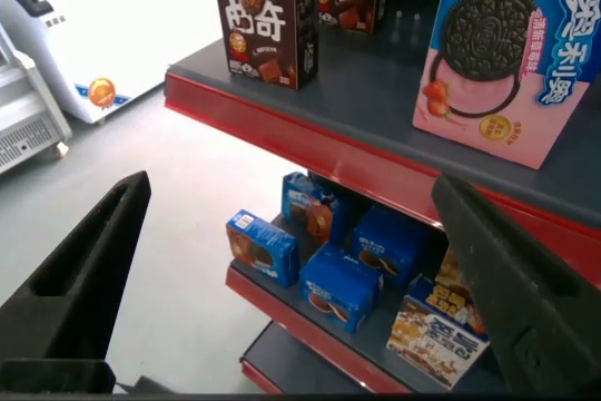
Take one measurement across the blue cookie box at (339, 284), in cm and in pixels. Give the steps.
True size ≈ 12.4 cm
Edges: (308, 262), (372, 308)
Size in the image = sqrt((372 - 308)^2 + (308 - 262)^2) = 79 px
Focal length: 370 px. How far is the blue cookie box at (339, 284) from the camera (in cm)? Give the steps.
Distance = focal length * true size / size in the image = 370 * 12.4 / 79 = 58.1 cm
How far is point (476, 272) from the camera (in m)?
0.101
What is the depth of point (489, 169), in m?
0.260
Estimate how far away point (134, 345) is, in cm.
114.6
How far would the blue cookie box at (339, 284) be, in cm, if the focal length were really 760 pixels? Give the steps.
Distance = focal length * true size / size in the image = 760 * 12.4 / 79 = 119.3 cm
